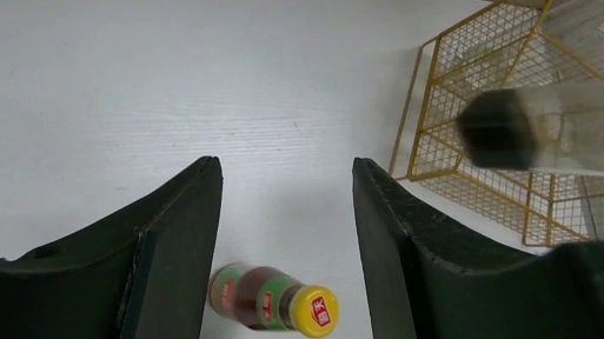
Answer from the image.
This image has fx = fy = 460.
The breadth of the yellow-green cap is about 3.3 cm.
